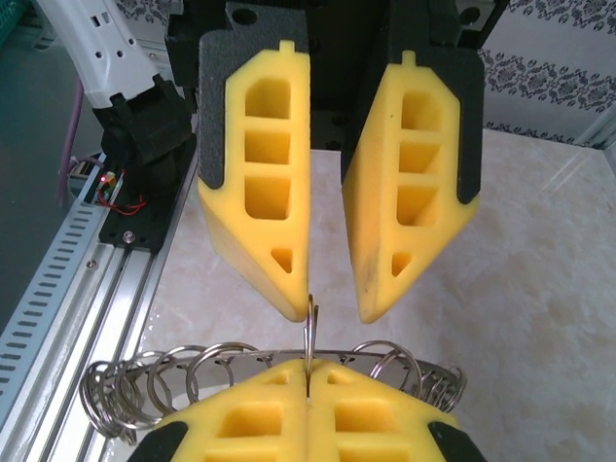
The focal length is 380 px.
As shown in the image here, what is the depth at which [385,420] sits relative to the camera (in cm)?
7.0

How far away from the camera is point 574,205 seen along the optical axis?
2.019 feet

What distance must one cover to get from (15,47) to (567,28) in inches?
34.62

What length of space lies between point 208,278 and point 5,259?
0.219 m

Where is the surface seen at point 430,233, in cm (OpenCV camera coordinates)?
(3.0, 0.1, 9.4)

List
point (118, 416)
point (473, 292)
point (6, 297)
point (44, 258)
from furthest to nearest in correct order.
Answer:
point (473, 292) → point (44, 258) → point (6, 297) → point (118, 416)

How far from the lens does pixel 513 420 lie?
40.5 cm

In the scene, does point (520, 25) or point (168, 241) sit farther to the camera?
point (520, 25)

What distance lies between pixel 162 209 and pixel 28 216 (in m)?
0.151

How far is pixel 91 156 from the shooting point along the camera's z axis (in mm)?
513

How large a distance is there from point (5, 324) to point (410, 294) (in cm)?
43.9

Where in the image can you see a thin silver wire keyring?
(309, 329)

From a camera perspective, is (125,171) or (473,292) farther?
(473,292)

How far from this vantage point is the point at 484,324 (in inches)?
18.34

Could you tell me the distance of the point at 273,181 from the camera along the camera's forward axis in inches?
3.57

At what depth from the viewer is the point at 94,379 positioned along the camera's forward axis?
0.521 feet

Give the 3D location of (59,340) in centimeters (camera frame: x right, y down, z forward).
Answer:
(-24.8, 11.0, 37.8)

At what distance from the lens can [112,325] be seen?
39.4 cm
